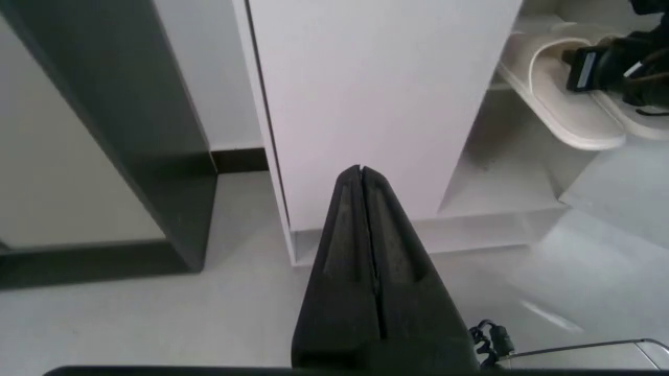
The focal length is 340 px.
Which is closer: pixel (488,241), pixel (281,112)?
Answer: pixel (281,112)
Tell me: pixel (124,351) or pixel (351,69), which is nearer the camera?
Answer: pixel (351,69)
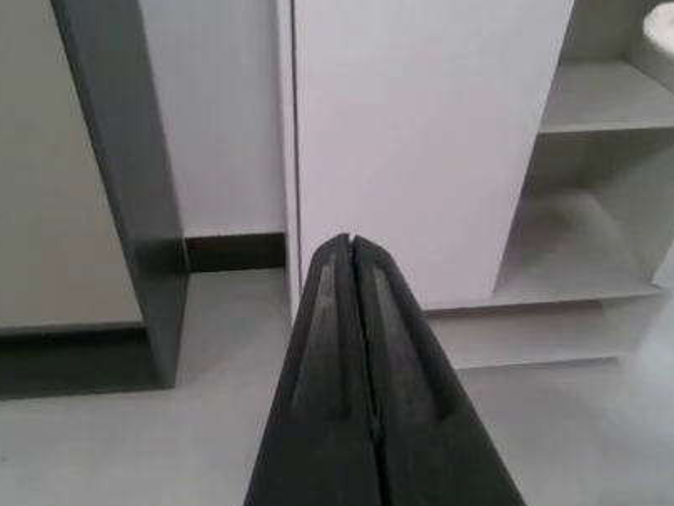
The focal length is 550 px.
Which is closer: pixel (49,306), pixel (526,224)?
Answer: pixel (49,306)
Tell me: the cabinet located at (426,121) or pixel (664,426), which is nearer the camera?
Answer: the cabinet located at (426,121)
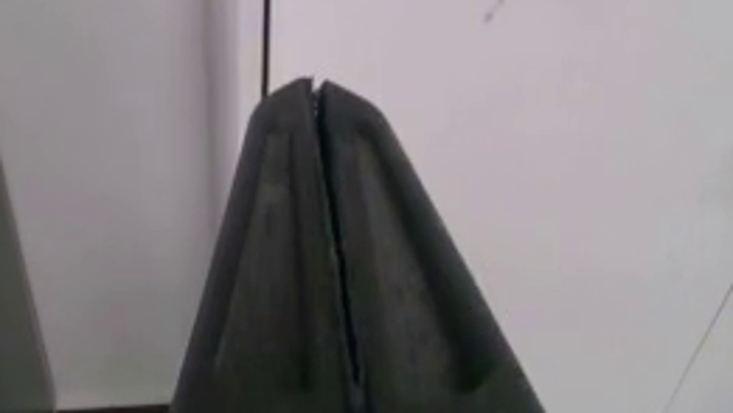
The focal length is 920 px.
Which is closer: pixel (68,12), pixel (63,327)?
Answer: pixel (68,12)
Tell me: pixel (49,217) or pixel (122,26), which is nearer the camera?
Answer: pixel (122,26)
